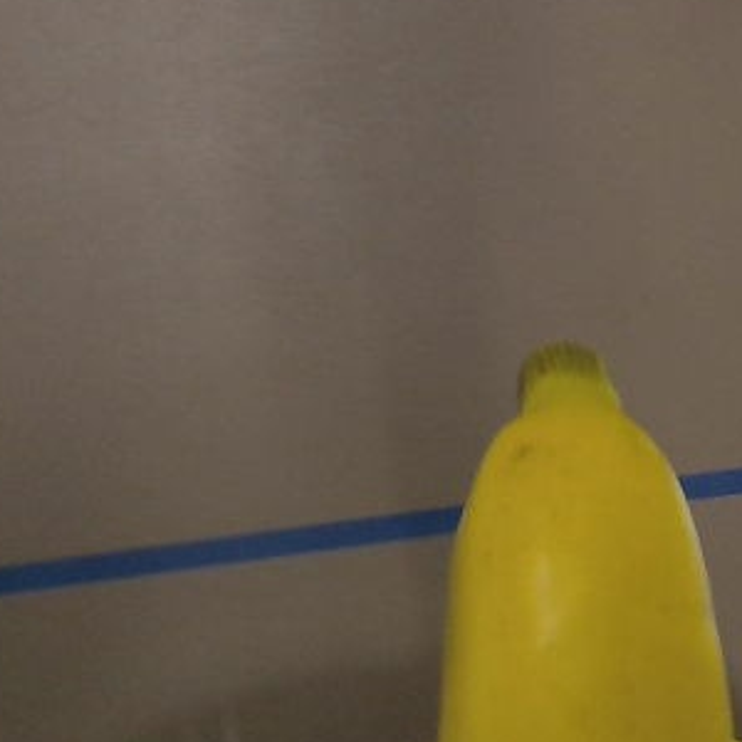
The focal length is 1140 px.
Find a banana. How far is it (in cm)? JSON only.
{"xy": [584, 708], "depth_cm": 12.7}
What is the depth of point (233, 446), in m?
0.443
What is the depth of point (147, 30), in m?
0.496
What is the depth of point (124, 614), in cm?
41.9
